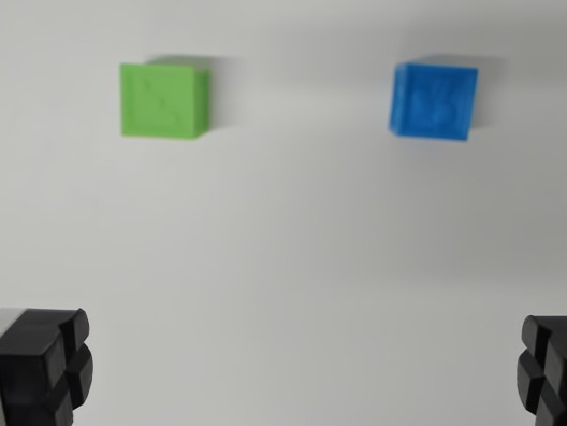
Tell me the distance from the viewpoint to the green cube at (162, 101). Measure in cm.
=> About 40.9 centimeters from the camera.
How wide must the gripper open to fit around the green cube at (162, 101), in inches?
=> My estimate is 2.8 inches.
